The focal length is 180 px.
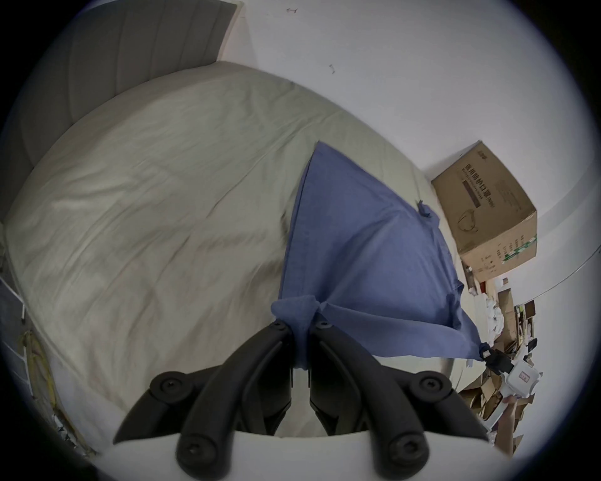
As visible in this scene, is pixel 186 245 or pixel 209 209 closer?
pixel 186 245

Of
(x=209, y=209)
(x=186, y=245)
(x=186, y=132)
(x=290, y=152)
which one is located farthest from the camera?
(x=290, y=152)

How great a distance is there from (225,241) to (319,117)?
551 mm

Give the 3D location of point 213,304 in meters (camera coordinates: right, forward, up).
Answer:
(-0.091, 0.165, -0.066)

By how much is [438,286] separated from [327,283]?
1.245 ft

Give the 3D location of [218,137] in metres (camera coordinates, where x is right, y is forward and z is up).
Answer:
(-0.152, 0.272, 0.192)

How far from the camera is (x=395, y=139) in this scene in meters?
0.832

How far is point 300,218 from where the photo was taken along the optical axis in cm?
26.8

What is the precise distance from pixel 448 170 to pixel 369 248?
1.113 metres

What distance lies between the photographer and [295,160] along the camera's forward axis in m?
0.333

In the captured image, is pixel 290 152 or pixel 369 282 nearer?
pixel 369 282

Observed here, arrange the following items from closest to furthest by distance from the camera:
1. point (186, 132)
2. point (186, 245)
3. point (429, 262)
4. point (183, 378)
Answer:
point (183, 378)
point (186, 245)
point (186, 132)
point (429, 262)

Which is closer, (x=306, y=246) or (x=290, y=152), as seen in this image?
(x=306, y=246)

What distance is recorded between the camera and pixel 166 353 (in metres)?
0.119

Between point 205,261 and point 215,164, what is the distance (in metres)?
0.158

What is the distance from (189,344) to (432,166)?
1365mm

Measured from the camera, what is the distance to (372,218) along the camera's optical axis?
1.176ft

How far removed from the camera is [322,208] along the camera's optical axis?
30.1cm

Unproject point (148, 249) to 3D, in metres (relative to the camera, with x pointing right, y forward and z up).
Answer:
(-0.171, 0.152, -0.009)

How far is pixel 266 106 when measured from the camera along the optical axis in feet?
1.325

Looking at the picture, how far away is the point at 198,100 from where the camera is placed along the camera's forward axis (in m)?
0.301

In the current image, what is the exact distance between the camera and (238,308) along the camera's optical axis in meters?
0.175

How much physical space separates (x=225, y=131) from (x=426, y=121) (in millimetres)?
1036
